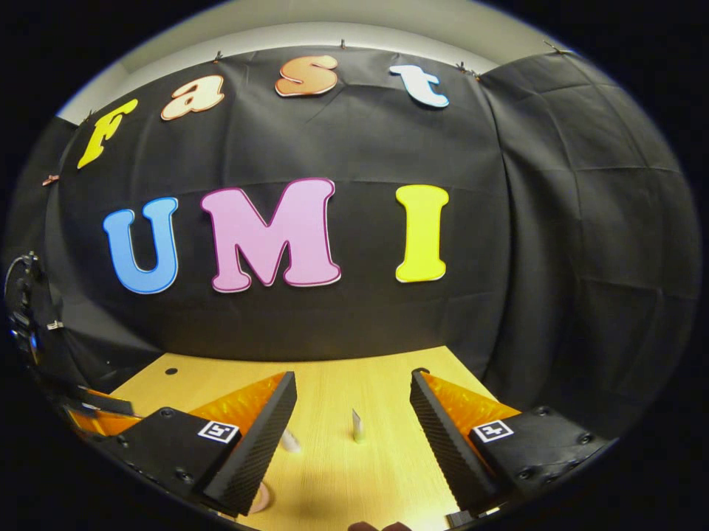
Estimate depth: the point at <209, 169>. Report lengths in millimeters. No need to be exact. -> about 501 millimetres
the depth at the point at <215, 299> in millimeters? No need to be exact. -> about 580 millimetres
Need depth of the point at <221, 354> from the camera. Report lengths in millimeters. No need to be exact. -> about 643 millimetres
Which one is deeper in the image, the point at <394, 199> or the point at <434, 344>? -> the point at <434, 344>
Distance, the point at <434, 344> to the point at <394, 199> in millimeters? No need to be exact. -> about 551 millimetres
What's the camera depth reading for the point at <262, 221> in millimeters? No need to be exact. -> about 557 millimetres
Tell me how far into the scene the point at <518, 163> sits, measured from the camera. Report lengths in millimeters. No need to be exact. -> about 616 millimetres
